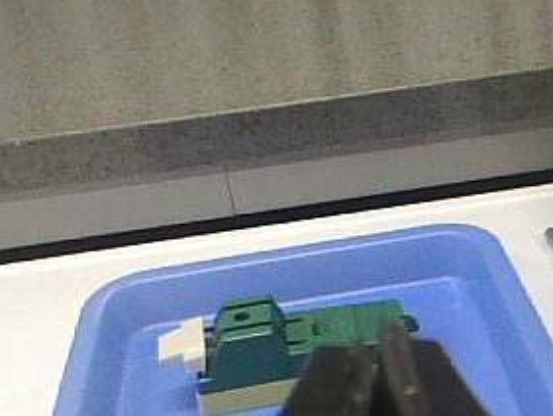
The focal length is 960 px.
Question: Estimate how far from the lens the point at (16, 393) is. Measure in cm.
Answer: roughly 59.2 centimetres

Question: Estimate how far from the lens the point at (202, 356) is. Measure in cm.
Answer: roughly 52.1 centimetres

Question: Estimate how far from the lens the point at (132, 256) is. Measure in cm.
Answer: roughly 72.0 centimetres

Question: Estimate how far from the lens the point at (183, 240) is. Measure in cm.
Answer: roughly 73.5 centimetres

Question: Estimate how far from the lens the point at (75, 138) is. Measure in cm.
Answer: roughly 70.2 centimetres

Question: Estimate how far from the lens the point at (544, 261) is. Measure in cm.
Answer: roughly 62.5 centimetres

